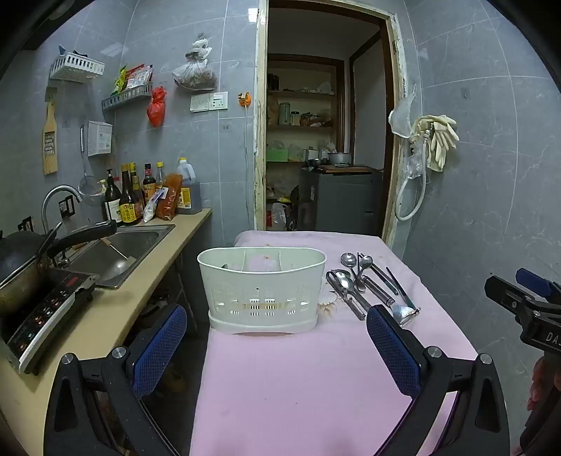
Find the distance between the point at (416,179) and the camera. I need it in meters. It's roughly 0.912 m from the lens.
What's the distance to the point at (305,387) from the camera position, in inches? Roughly 9.6 in.
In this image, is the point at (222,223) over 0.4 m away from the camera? yes
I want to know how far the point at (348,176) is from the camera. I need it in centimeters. The point at (348,176) sits about 130.0 cm away.
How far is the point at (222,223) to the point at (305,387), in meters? About 0.871 m.
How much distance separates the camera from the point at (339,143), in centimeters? 193.3 cm.
